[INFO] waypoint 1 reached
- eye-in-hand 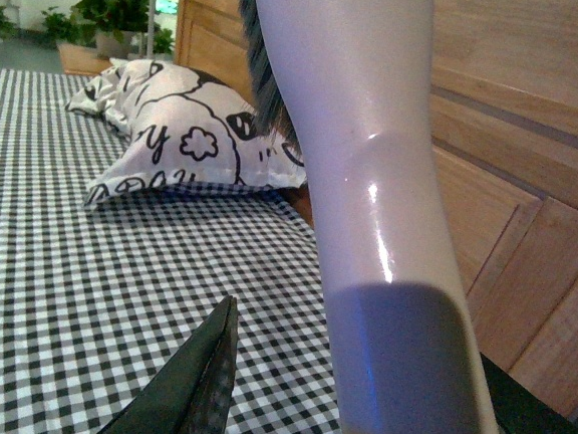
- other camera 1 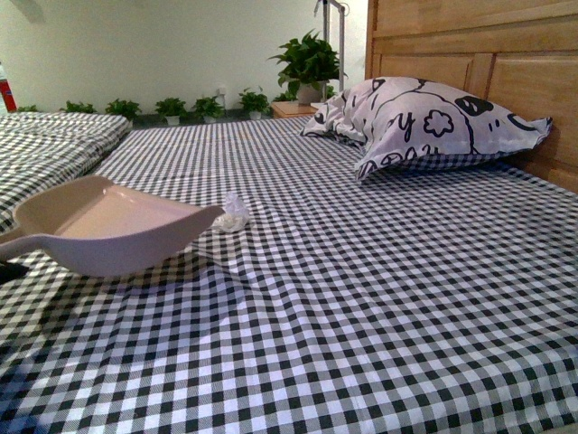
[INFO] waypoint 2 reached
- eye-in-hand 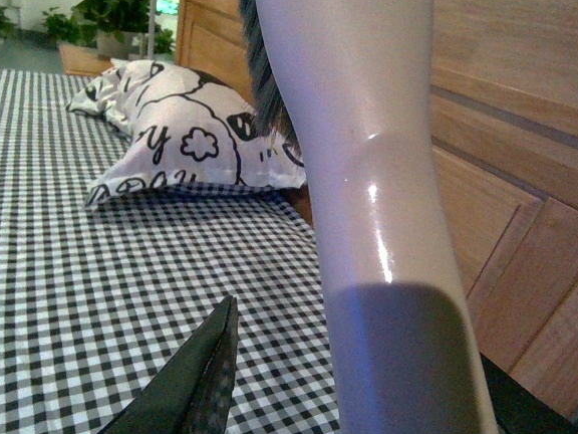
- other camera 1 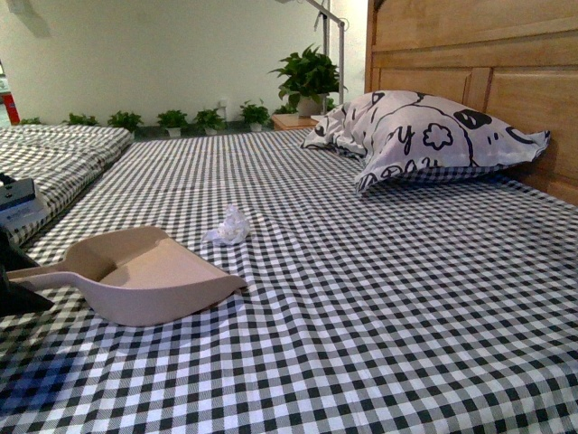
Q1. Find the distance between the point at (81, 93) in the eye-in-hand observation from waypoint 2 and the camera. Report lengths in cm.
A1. About 102.0 cm.

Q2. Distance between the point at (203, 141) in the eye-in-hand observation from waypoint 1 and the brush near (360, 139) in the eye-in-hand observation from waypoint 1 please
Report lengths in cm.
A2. About 65.7 cm.

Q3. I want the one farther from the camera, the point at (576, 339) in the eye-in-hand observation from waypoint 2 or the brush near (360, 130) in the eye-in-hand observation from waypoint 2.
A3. The point at (576, 339) in the eye-in-hand observation from waypoint 2.

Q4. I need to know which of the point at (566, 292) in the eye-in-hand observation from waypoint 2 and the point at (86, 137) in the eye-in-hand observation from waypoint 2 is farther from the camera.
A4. The point at (86, 137) in the eye-in-hand observation from waypoint 2.

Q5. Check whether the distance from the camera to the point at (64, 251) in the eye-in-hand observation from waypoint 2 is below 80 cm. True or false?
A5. True.

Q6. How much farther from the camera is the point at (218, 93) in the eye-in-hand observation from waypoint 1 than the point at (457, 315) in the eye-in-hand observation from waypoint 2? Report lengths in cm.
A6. 70.8 cm.

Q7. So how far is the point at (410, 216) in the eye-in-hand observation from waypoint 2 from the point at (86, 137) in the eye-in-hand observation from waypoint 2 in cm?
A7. About 98.9 cm.

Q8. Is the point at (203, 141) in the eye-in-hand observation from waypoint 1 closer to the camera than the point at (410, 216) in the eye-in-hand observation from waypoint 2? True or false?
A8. False.

